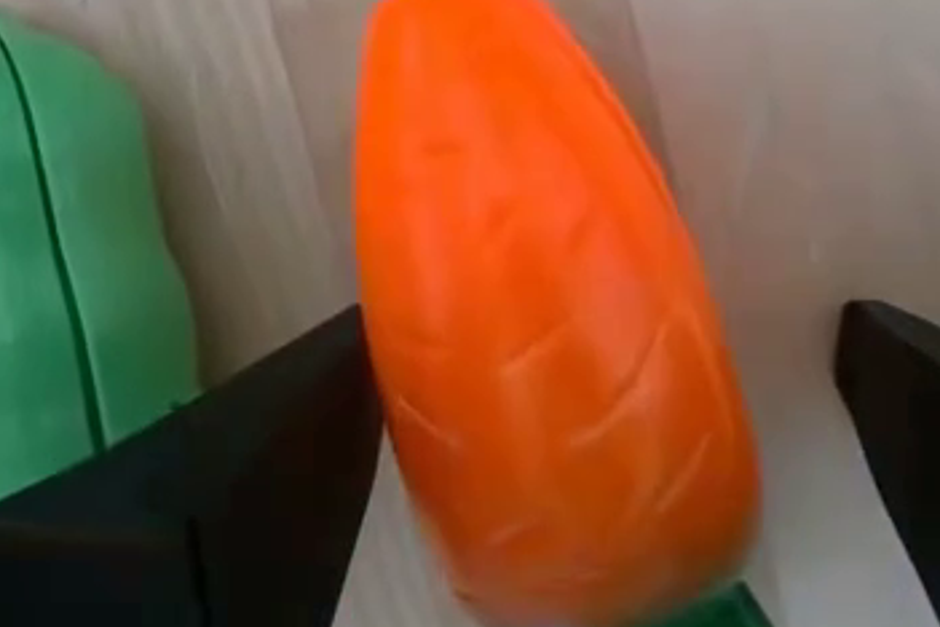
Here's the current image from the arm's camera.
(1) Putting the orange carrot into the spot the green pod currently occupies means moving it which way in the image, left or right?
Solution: Left.
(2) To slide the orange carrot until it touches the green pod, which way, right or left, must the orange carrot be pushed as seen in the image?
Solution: Left.
